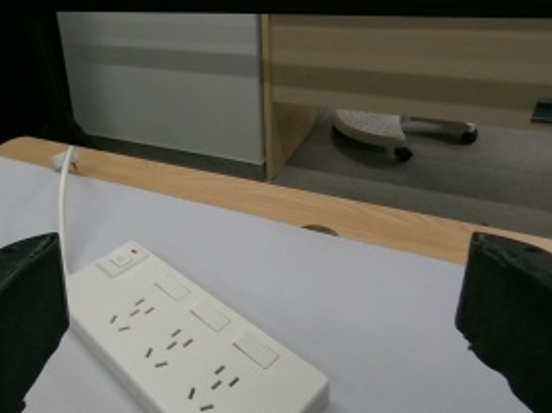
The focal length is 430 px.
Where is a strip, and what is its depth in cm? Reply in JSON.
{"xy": [187, 358], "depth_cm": 28.1}
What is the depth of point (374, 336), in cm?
31.3
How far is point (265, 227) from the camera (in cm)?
43.2
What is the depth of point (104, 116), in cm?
186.8
